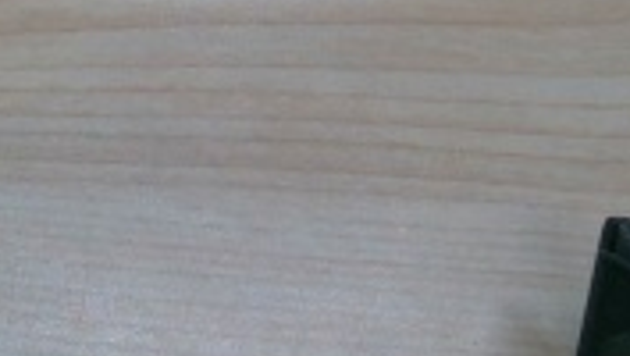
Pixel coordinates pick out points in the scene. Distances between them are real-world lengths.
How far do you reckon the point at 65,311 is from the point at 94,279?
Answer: 0.6 centimetres
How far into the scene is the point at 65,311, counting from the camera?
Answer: Roughly 9.6 centimetres from the viewpoint.
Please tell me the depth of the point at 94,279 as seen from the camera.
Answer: That's 9.9 centimetres.
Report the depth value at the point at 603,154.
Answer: Depth: 12.3 centimetres.
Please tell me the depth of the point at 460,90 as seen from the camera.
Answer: Estimated at 12.5 centimetres.
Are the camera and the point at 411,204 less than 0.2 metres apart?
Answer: Yep.
